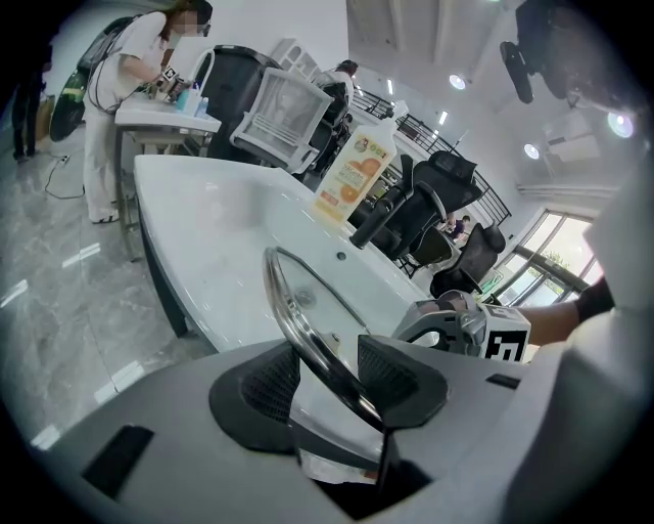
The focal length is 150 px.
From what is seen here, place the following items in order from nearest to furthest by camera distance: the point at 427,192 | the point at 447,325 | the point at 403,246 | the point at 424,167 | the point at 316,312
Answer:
the point at 447,325 < the point at 316,312 < the point at 427,192 < the point at 403,246 < the point at 424,167

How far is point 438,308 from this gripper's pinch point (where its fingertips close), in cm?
17.9

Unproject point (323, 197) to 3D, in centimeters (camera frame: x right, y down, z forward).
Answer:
(-1.0, -14.0, 32.6)

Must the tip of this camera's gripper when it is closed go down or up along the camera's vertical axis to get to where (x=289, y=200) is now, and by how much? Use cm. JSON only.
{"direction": "up", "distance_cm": 19.7}

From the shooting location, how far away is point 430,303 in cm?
22.8

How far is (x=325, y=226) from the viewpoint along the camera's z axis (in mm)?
342

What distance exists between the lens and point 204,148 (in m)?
0.573

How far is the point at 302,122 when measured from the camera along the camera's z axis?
77.0cm

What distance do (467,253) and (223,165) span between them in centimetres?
151.6

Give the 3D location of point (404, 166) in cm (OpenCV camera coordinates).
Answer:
(14.9, -18.5, 25.8)

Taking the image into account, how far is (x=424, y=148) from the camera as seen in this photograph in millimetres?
4047

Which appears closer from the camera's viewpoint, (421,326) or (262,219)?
(421,326)

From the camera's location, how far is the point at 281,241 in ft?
1.216

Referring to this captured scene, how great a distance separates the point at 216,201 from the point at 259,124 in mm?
970

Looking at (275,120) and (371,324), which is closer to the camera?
(371,324)

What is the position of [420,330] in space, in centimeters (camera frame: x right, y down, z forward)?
(13.0, 9.8, 18.9)

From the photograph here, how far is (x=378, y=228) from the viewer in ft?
1.097

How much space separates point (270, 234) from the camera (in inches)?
14.52

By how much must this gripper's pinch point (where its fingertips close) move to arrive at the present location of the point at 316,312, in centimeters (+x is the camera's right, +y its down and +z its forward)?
(-3.3, 5.7, 20.8)

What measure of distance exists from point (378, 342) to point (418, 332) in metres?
0.157

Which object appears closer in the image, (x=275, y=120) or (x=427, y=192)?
(x=427, y=192)

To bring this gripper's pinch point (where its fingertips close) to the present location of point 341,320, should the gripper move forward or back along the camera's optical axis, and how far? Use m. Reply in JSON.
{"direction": "forward", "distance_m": 0.219}

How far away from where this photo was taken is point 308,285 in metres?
0.348

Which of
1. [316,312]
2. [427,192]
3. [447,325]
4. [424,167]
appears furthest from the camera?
[424,167]

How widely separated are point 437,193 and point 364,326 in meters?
0.935

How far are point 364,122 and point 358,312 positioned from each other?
631.5 cm

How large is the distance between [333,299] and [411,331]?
0.627 feet
